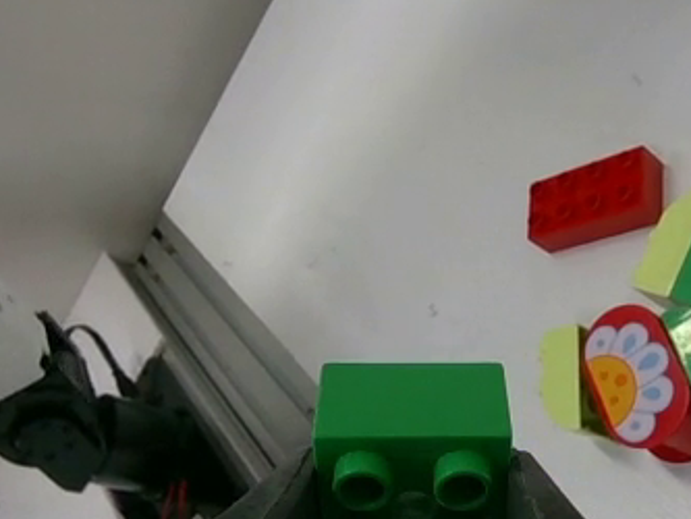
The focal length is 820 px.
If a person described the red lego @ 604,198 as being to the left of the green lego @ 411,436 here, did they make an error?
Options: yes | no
yes
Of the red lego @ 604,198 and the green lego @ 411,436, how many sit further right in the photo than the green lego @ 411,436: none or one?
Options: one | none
one
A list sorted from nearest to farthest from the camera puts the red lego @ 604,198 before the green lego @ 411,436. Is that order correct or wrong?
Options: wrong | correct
wrong
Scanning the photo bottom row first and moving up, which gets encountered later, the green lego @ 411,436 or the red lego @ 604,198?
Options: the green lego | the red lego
the red lego
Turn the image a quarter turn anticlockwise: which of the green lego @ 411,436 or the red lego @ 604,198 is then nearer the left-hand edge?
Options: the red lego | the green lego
the red lego
